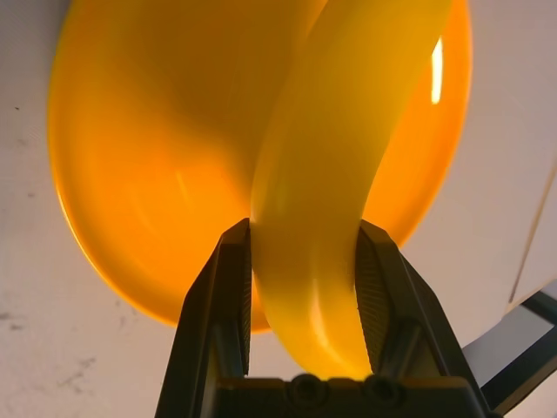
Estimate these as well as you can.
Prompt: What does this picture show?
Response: A black gripper has a smooth yellow banana between its jaws, with a shiny orange-yellow plate behind it on a pale surface.

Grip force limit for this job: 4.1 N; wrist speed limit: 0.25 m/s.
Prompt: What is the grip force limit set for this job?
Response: The grip force limit is 4.1 N.

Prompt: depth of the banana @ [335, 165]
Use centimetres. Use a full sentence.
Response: The distance between the lens and the banana @ [335, 165] is 9.6 centimeters.

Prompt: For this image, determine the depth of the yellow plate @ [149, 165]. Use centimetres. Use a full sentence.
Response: The depth of the yellow plate @ [149, 165] is 14.2 centimeters.

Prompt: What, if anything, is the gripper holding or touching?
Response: It is holding a yellow banana that looks like a plastic one.

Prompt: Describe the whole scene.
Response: A shiny orange-yellow plate or shallow dish sits on a pale surface with some dark scuff marks. In front of it, a curved yellow banana with a smooth, plastic look is between the two black jaws of a gripper. A dark bar crosses the lower right corner.

